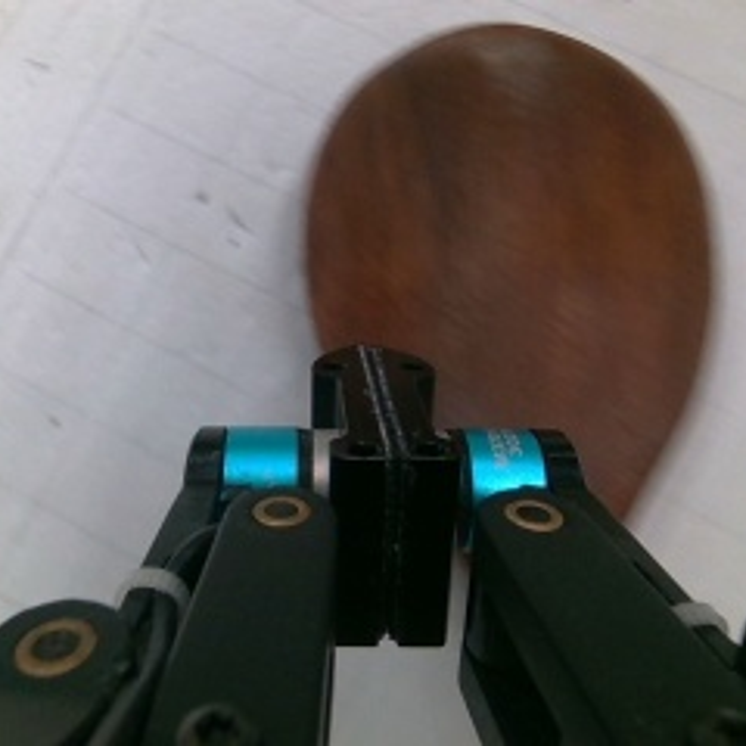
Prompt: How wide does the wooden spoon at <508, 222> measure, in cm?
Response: roughly 8.0 cm

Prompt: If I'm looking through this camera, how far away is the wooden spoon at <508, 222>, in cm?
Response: roughly 11.6 cm

